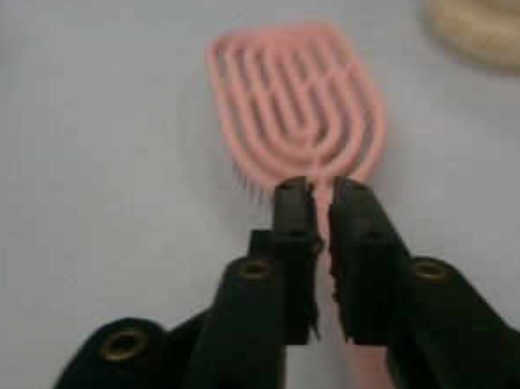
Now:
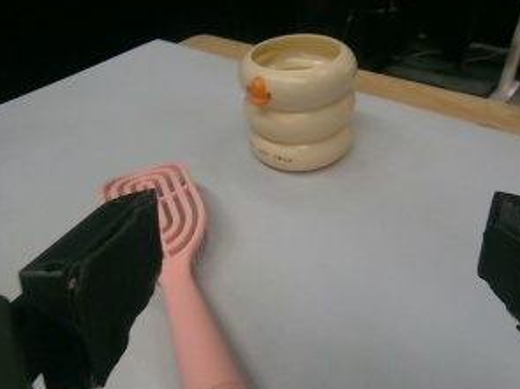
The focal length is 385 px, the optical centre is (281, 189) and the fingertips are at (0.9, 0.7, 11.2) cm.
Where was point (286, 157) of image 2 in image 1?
[500, 40]
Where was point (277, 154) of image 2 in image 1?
[487, 31]
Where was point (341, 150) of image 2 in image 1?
out of view
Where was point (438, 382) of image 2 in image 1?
out of view
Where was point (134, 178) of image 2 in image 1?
[259, 39]
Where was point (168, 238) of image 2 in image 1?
[325, 153]
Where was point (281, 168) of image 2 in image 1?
[476, 56]
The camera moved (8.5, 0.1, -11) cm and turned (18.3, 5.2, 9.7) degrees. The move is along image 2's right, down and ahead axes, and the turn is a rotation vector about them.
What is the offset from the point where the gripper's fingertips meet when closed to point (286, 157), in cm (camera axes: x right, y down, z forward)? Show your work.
In image 1: (500, 40)
Lens distortion: small
With the camera's turn undone = (500, 40) rotated by (-18.3, -5.2, -9.7) degrees = (427, 145)
Parallax in x = 427 − 286 = 141 px
Pixels from centre = 427 − 281 = 146 px
Depth = (focal length × move right − pixels from centre × move ahead) / parallax = (385 × 8.5 − 146 × (-11)) / 141 = (3272.5 − (-1606)) / 141 = 4878.5 / 141 = 34.6 cm
Right of the camera = (x − centre x) × depth / focal length = (286 − 281) × 34.6 / 385 = 0.4 cm
Down from the camera = (y − centre y) × depth / focal length = (157 − 189) × 34.6 / 385 = -2.9 cm
From the fingertips = (right, down, depth) − fingertips = (0.4, -2.9, 34.6) − (0.9, 0.7, 11.2) = (-0.5, -3.6, 23.4) cm
Between the fingers? no
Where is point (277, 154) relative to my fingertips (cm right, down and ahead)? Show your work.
In image 1: (487, 31)
Lens distortion: small
With the camera's turn undone = (487, 31) rotated by (-18.3, -5.2, -9.7) degrees = (413, 140)
Parallax in x = 413 − 277 = 136 px
Pixels from centre = 413 − 281 = 132 px
Depth = (focal length × move right − pixels from centre × move ahead) / parallax = (385 × 8.5 − 132 × (-11)) / 136 = (3272.5 − (-1452)) / 136 = 4724.5 / 136 = 34.7 cm
Right of the camera = (x − centre x) × depth / focal length = (277 − 281) × 34.7 / 385 = -0.4 cm
Down from the camera = (y − centre y) × depth / focal length = (154 − 189) × 34.7 / 385 = -3.2 cm
From the fingertips = (right, down, depth) − fingertips = (-0.4, -3.2, 34.7) − (0.9, 0.7, 11.2) = (-1.3, -3.9, 23.5) cm
Between the fingers? no
